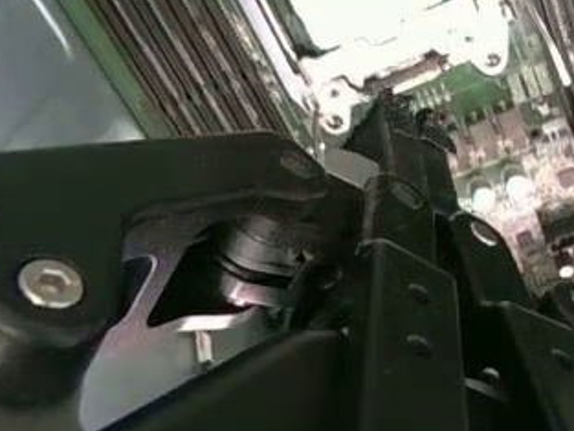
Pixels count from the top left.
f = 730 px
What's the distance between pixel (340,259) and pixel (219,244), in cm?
1.9 centimeters
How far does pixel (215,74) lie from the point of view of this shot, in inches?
9.4 inches
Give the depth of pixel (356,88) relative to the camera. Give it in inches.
9.2 inches
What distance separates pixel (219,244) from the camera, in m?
0.110 meters
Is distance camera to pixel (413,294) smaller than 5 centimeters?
no
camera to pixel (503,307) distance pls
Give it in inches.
3.9 inches
